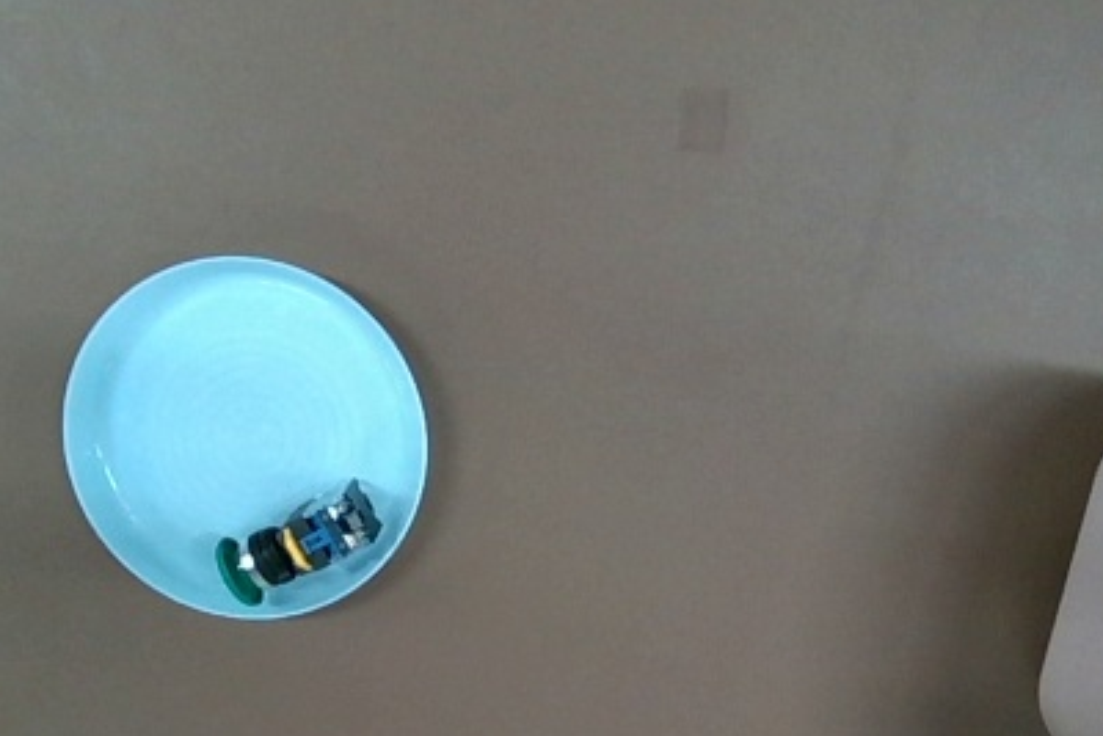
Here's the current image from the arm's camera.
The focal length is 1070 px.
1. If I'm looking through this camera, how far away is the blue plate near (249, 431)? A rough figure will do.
It's roughly 55 centimeters from the lens.
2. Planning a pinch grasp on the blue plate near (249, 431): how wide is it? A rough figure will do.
It measures about 19 centimeters.
